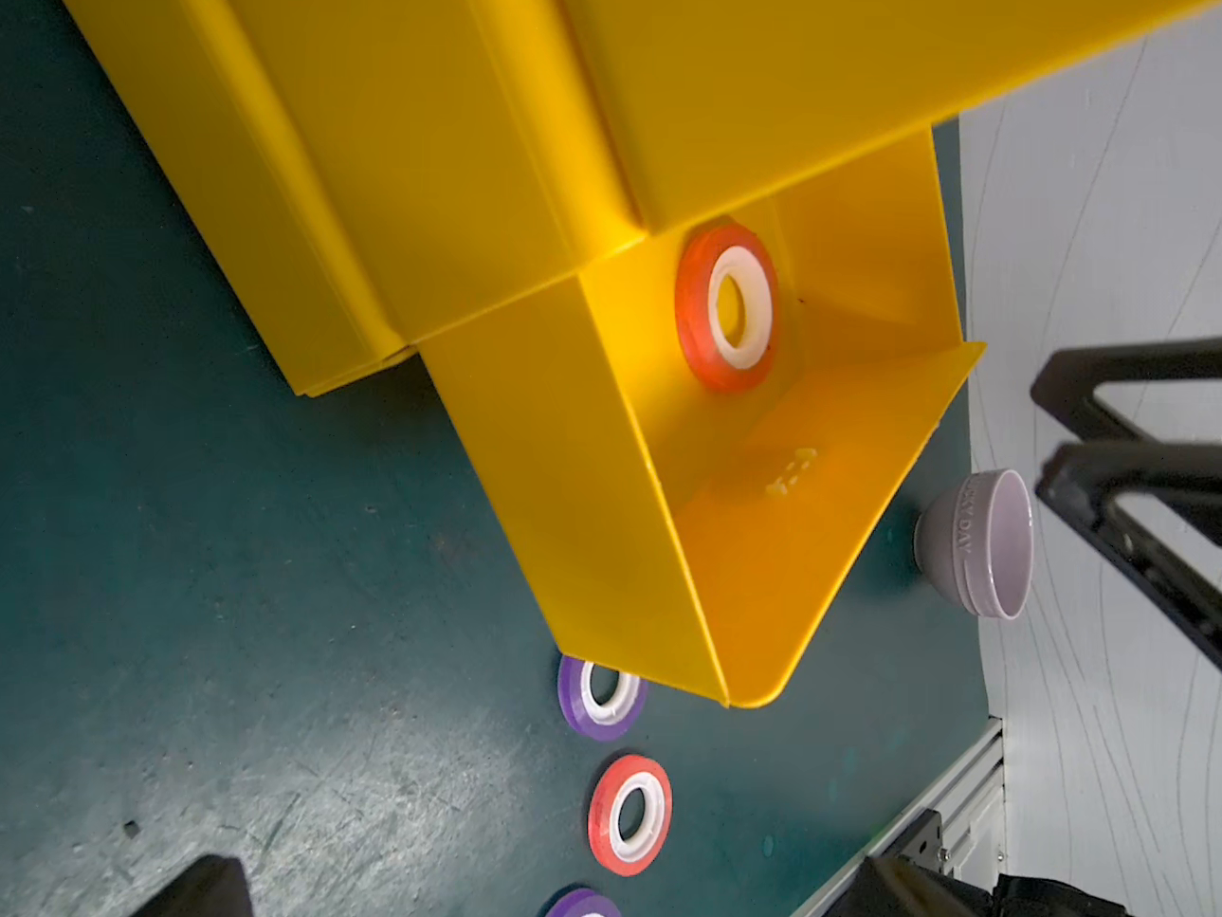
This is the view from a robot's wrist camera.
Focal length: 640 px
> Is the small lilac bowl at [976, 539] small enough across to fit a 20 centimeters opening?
Yep
